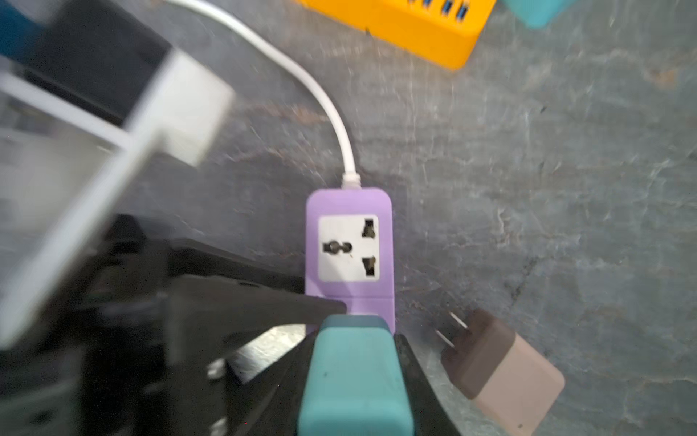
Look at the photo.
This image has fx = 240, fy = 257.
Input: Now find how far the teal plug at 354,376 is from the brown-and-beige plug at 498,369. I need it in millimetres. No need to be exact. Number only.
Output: 105
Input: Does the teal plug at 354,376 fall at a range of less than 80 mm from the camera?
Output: yep
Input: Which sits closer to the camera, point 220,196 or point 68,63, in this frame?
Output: point 68,63
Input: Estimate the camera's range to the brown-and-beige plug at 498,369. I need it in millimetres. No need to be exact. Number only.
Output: 124
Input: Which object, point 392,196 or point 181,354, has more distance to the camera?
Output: point 392,196
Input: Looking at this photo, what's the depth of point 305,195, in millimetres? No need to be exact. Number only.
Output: 173
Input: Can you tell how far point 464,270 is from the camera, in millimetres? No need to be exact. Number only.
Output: 158
